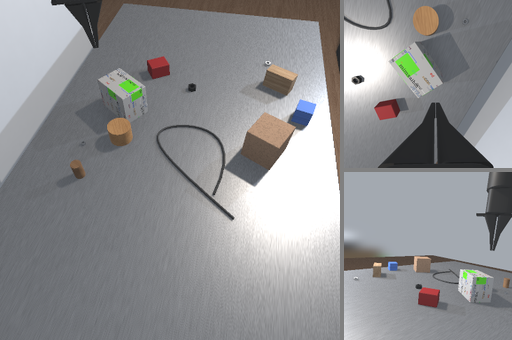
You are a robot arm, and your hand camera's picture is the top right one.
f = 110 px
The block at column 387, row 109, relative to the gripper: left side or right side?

left

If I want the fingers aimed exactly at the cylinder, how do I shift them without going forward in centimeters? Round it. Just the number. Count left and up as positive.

2, 12

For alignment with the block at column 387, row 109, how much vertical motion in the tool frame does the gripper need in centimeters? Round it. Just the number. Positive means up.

-9

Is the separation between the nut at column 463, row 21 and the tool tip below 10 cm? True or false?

False.

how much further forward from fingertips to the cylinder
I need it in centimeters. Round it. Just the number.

11

